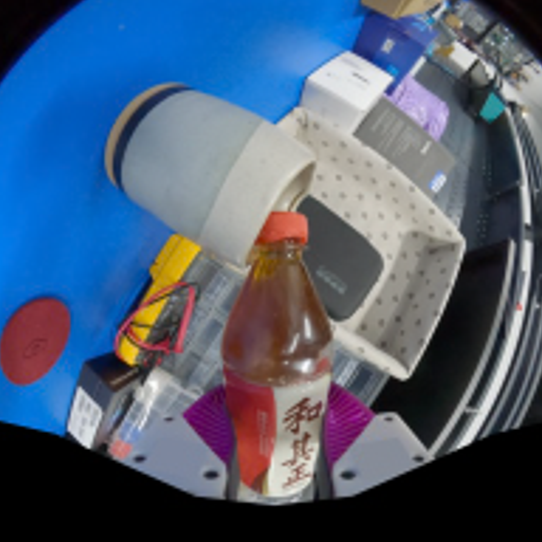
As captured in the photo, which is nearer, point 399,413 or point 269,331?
point 269,331

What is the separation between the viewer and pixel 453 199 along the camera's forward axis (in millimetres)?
705

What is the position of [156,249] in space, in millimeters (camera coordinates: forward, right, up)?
(292, -147, 28)

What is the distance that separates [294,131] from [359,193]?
174 mm

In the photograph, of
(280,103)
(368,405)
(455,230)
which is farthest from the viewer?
(368,405)

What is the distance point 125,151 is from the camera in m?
0.111

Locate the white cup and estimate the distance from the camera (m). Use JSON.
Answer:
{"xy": [207, 159], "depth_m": 0.105}

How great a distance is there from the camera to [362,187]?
446 mm

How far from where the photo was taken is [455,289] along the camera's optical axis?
0.464m

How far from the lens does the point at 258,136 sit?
0.350 ft

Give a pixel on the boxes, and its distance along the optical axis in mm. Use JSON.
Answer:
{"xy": [382, 86], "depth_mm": 317}

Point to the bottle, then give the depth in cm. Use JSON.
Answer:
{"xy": [283, 362], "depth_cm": 8.9}

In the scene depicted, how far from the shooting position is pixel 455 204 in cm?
70.5

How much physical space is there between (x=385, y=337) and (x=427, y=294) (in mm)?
114

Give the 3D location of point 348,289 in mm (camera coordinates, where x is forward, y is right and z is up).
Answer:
(324, 105, -24)

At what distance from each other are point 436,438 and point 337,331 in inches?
10.82

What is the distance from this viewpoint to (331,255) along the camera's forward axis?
0.329m

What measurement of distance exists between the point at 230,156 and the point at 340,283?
256 mm

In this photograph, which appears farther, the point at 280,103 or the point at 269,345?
the point at 280,103

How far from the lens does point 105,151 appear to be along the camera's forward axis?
11.8cm
